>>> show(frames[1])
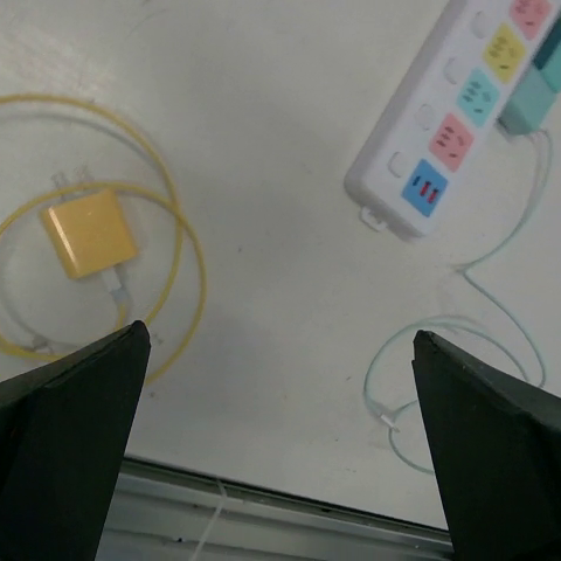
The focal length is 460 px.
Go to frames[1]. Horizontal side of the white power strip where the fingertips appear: left
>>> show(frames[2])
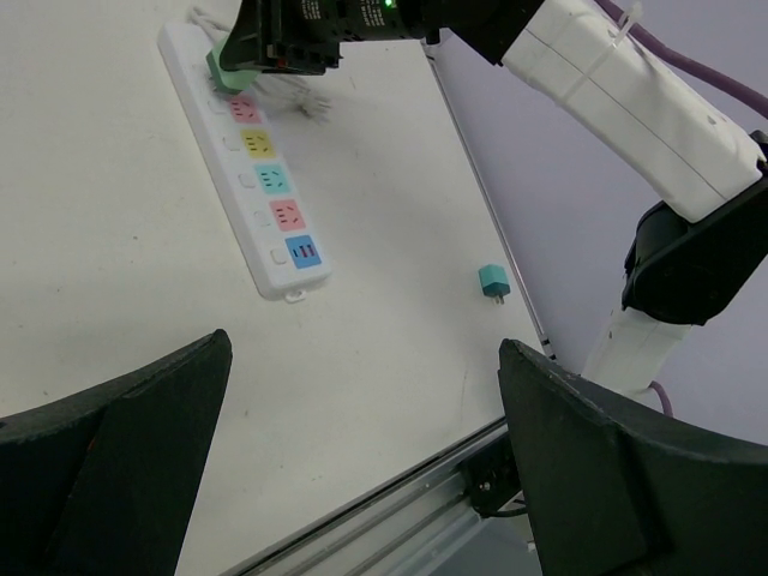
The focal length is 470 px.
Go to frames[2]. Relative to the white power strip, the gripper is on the right.
